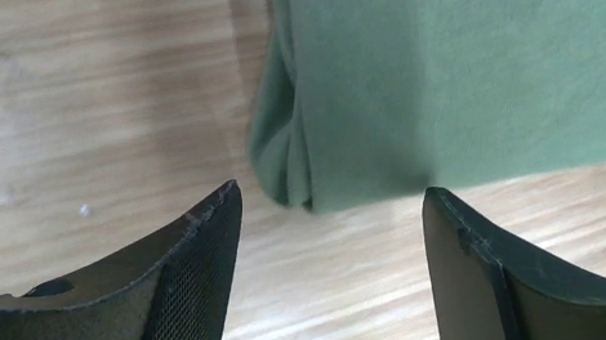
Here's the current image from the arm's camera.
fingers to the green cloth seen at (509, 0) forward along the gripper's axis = 6 cm
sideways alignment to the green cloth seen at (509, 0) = right: 6 cm
